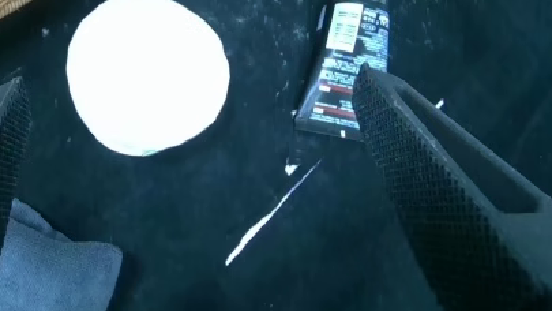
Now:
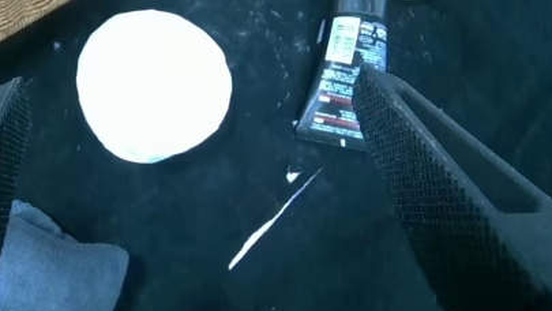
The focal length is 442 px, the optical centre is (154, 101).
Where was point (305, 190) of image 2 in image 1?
[304, 182]
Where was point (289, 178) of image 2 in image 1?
[288, 170]
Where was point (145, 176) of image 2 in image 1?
[138, 170]
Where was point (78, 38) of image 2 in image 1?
[67, 25]
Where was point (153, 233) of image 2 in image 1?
[147, 229]
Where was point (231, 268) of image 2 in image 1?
[227, 264]
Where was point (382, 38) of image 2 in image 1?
[384, 26]
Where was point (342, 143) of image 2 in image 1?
[342, 134]
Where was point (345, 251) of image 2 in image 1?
[344, 245]
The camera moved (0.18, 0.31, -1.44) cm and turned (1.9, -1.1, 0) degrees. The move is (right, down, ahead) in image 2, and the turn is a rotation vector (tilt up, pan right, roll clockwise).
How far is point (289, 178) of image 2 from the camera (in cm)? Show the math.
In image 1: (288, 170)
Lens distortion: small
Without the rotation = (288, 170) rotated by (-1.9, 1.1, 0) degrees = (298, 186)
Disparity in x = 298 - 289 = 9 px, too small to triangulate
Depth: about 32.7 cm
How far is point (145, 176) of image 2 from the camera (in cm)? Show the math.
In image 1: (138, 170)
Lens distortion: small
Without the rotation = (138, 170) rotated by (-1.9, 1.1, 0) degrees = (146, 185)
Disparity in y = 185 - 176 = 9 px, too small to triangulate
Depth: about 30.7 cm
